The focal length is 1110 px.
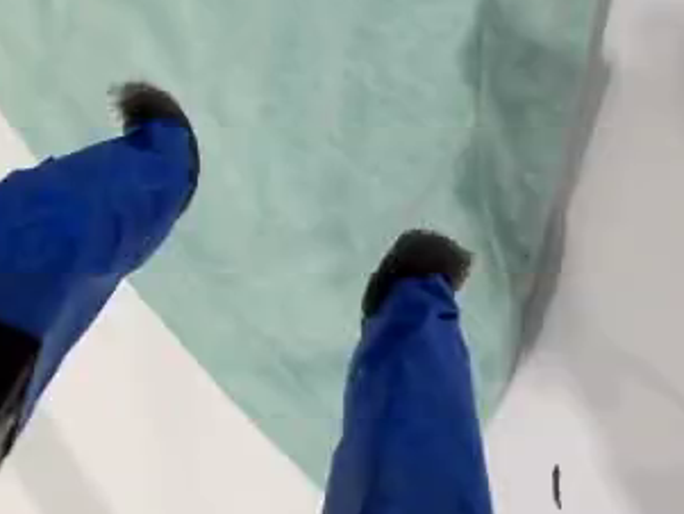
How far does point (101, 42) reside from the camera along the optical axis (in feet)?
1.168

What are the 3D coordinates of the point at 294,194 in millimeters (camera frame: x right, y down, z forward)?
(-13, -18, 318)

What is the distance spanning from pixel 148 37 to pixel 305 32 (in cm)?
6.3

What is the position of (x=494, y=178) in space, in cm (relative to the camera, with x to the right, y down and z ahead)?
(3.7, -1.9, 27.2)

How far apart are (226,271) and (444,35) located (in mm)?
108

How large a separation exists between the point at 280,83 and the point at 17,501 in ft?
0.675

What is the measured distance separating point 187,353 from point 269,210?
0.062 metres

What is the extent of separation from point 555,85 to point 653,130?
24 mm

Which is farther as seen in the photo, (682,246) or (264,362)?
(264,362)

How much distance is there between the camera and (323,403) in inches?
12.76

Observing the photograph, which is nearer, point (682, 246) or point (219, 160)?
point (682, 246)

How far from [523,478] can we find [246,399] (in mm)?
99

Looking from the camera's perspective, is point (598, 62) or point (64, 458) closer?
point (598, 62)

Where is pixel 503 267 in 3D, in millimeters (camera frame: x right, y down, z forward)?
(40, 3, 274)

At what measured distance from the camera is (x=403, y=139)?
0.290 meters

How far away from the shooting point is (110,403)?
383 millimetres

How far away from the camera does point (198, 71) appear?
0.331 meters

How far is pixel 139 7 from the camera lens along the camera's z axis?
13.40 inches

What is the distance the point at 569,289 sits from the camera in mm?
265

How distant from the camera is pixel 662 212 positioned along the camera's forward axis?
0.245 m

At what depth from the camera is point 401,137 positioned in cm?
29.0
